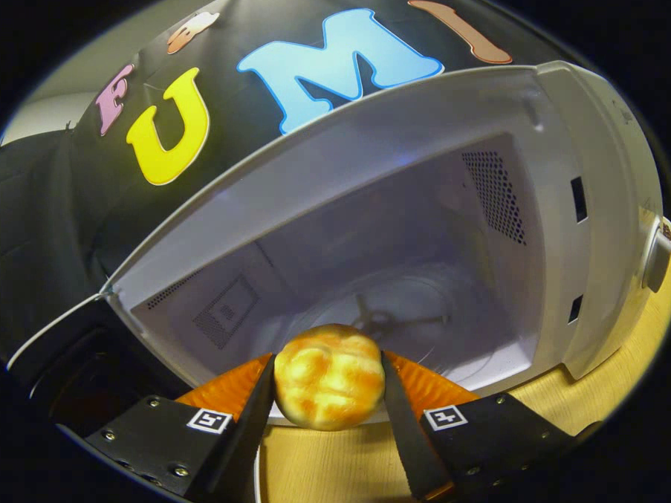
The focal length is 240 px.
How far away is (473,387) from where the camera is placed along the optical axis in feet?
0.398

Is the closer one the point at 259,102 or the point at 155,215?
the point at 259,102

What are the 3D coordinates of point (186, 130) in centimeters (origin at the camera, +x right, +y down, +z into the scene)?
(-33.9, -32.6, 41.6)

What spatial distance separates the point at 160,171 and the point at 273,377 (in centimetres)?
61.4

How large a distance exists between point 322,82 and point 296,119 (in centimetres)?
10.1

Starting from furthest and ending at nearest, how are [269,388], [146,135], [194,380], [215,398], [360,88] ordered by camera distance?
[146,135], [360,88], [194,380], [269,388], [215,398]

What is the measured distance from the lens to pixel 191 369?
0.153 m

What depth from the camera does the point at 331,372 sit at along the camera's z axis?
4.22 inches

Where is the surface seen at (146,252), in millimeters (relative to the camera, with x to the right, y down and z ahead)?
(-108, -1, 108)

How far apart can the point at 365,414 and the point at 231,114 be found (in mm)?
567

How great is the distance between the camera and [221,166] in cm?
44.4

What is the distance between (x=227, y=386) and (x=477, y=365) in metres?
0.166

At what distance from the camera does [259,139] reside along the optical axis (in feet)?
1.358

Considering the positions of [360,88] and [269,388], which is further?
[360,88]

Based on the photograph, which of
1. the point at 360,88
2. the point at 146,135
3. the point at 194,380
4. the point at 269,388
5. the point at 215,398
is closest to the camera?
the point at 215,398

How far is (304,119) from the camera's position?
0.383m

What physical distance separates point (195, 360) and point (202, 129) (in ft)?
1.699

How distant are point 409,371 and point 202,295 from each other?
20.3cm

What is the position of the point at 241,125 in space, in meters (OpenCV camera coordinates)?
(-0.188, -0.297, 0.404)

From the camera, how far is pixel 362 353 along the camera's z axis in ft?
0.396

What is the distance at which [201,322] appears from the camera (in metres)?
0.197

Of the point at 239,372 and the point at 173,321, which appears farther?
the point at 173,321

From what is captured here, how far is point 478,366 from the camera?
0.136 meters
